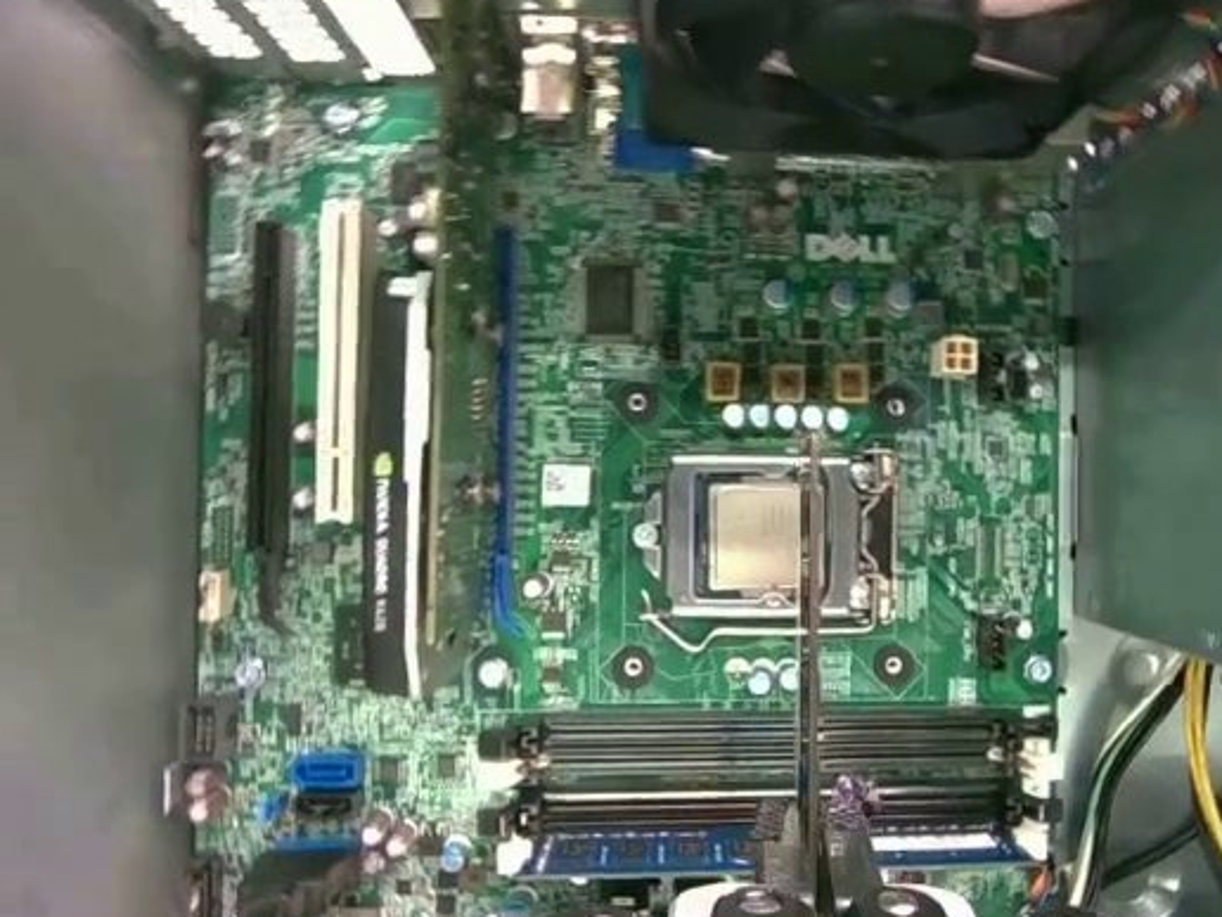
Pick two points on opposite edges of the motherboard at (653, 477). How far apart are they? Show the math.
Physical size: about 24.2 cm
Endpoints: (205, 473), (1055, 481)
Size in the image = sqrt((1055 - 205)^2 + (481 - 473)^2) = 850 px
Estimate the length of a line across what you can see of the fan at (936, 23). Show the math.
Physical size: about 9.4 cm
Endpoints: (642, 23), (1173, 23)
Size in the image = 1173 - 642 = 531 px
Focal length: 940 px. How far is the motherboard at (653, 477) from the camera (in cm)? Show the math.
Distance from the camera = focal length * physical size / size in the image = 940 * 24.2 / 850 = 26.8 cm
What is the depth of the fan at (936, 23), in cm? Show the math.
Distance from the camera = focal length * physical size / size in the image = 940 * 9.4 / 531 = 16.6 cm
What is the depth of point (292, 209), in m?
0.261
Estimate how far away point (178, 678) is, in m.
0.252
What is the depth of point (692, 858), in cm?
24.9
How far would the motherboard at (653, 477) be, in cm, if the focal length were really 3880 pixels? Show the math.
Distance from the camera = focal length * physical size / size in the image = 3880 * 24.2 / 850 = 110.5 cm
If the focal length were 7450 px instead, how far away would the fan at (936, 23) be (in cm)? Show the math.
Distance from the camera = focal length * physical size / size in the image = 7450 * 9.4 / 531 = 131.9 cm
